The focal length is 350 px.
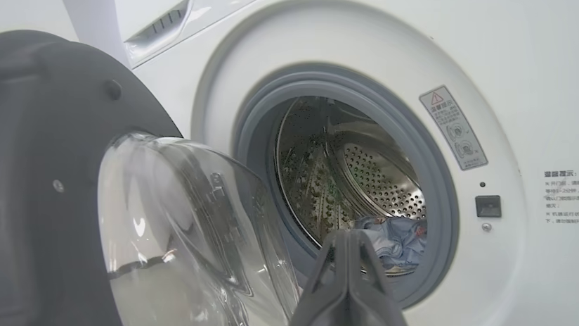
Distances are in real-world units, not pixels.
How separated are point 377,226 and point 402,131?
0.264 m

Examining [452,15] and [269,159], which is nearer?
[452,15]

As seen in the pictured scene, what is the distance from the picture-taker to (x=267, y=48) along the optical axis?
1.322 ft

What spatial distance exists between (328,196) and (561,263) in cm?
49.2

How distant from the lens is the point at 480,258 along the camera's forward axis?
0.321 meters

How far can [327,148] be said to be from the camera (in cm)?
74.1

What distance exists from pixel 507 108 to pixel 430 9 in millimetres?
100

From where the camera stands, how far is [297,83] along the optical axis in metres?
0.391

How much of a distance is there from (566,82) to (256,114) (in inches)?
13.04

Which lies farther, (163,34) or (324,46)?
(163,34)

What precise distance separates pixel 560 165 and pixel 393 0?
189 mm

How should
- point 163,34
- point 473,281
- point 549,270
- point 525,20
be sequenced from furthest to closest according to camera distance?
point 163,34 > point 473,281 > point 549,270 > point 525,20

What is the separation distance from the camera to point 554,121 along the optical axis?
232 mm

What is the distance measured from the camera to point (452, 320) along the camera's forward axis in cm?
36.6

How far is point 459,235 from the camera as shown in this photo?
0.330 metres

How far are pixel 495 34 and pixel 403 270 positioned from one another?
1.191 feet

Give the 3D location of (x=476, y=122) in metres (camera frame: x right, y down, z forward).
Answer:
(0.164, -0.035, 0.283)

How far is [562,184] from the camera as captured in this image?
0.785 feet

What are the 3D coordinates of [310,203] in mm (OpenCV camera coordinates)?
(44, 83, 692)

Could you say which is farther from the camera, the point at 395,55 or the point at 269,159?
the point at 269,159

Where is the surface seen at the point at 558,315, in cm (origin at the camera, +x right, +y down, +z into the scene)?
(24.4, 13.9, 26.9)

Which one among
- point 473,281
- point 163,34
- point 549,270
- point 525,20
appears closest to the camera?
point 525,20

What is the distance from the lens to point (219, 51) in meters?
0.441
